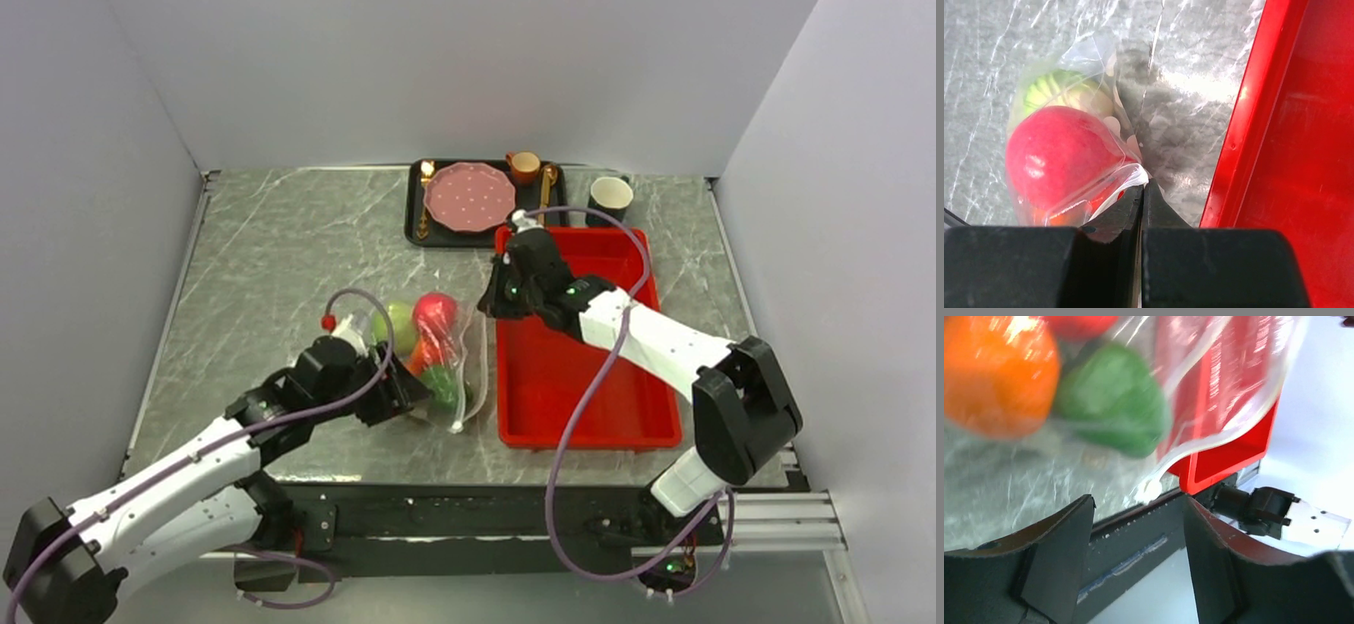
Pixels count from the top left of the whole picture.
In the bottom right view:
the spot at (1276,536) distance from lens - 43.5 cm
the spot at (1286,393) depth - 65.7 cm
camera range to the spot at (1069,448) - 23.8 cm
the spot at (1141,567) camera range - 38.8 cm
lens-to-spot at (1349,509) distance - 63.0 cm
the spot at (1335,496) z distance from camera - 64.4 cm
the spot at (975,527) range from camera - 19.3 cm
distance between the spot at (1069,448) and the spot at (1335,496) - 69.7 cm
